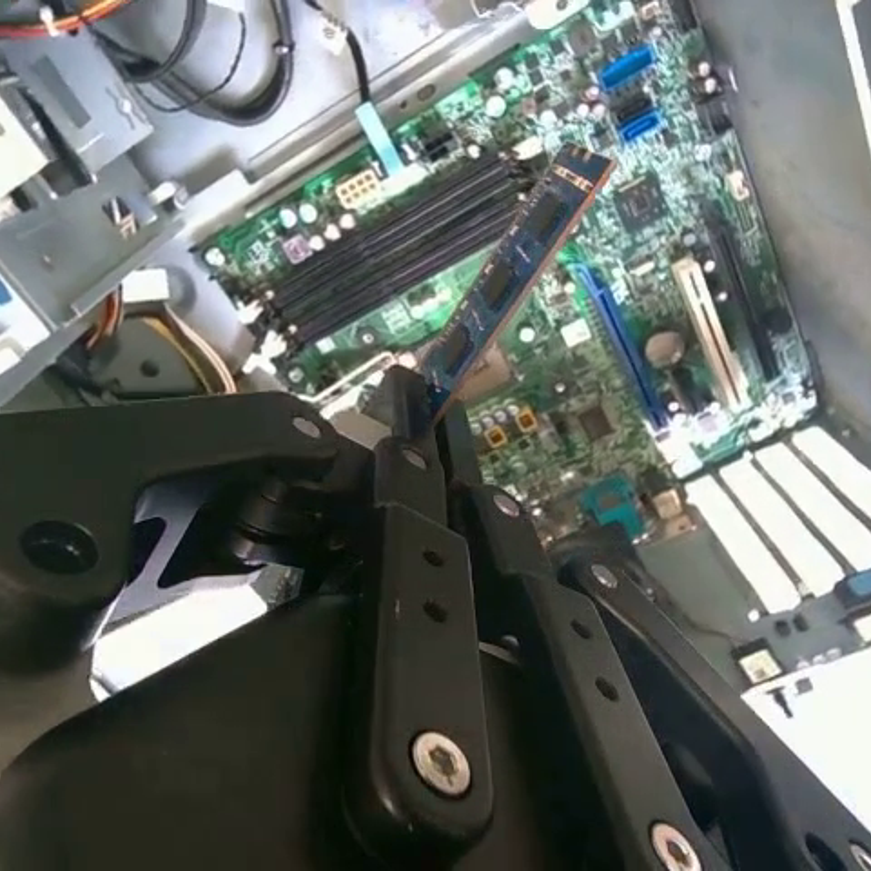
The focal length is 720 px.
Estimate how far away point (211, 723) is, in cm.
6.4
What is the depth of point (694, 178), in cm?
33.5
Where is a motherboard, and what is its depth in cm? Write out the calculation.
Pixel: (652, 358)
Edges: (429, 107), (681, 510)
Size in pixels = √((681 − 429)² + (510 − 107)²) = 475 px
True size ≈ 24.6 cm
Depth = focal length × true size / size in pixels = 720 × 24.6 / 475 = 37.3 cm
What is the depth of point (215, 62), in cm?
32.4
